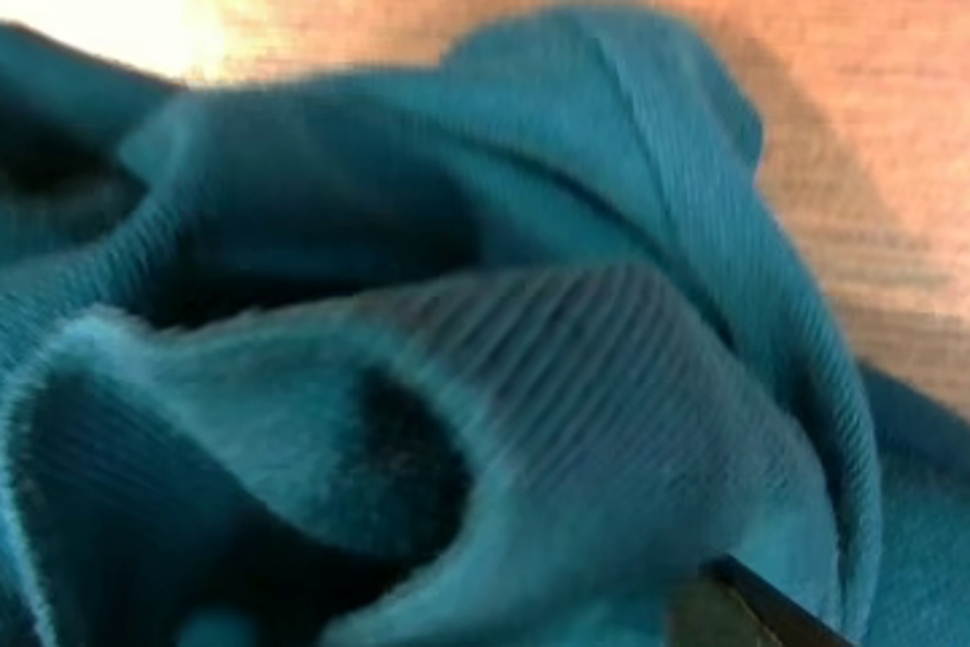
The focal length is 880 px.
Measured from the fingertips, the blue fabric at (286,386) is 0.031m away.
